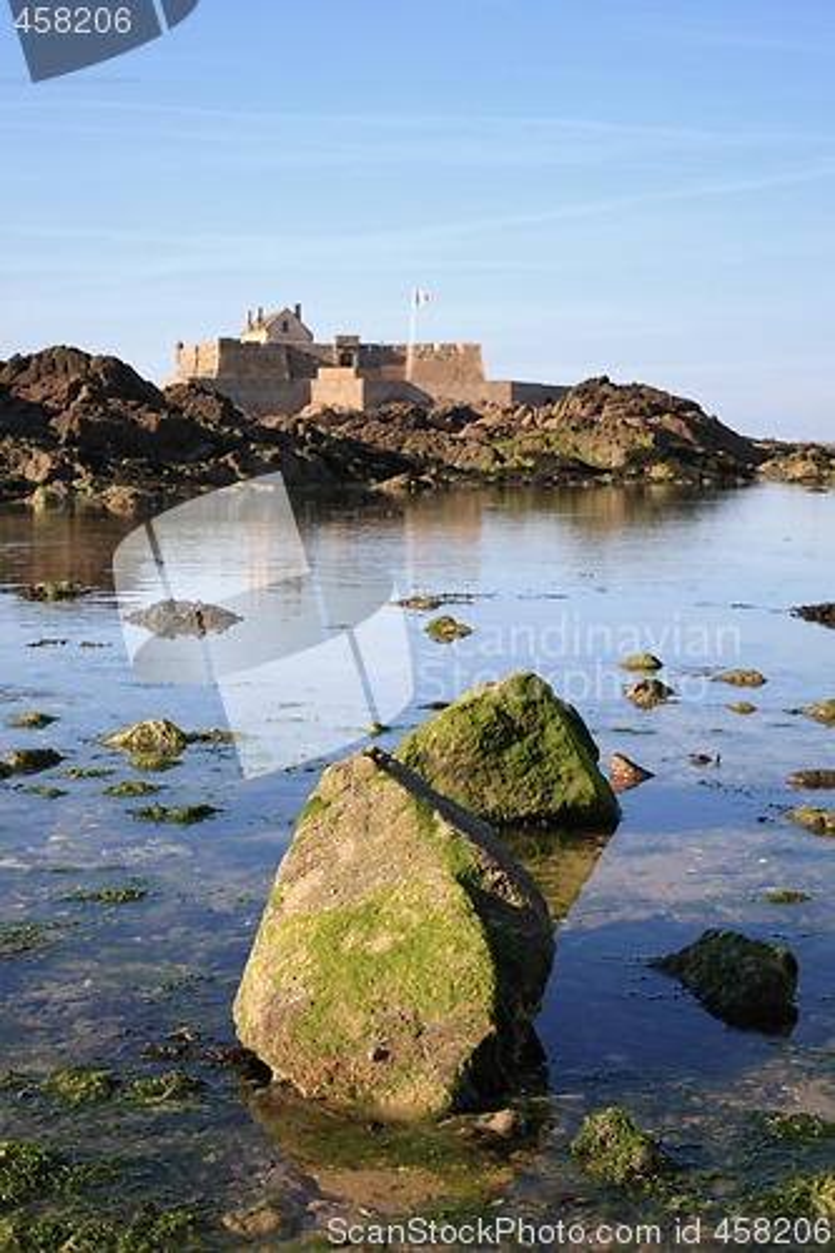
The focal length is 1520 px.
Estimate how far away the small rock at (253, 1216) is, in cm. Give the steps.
Edge pixels: (227, 1230), (282, 1211)
Physical size ≈ 26.0 cm
Size in pixels = √((282 - 227)² + (1230 - 1211)²) = 58 px
Distance from the camera = focal length × physical size / size in pixels = 1520 × 26.0 / 58 = 681.4 cm
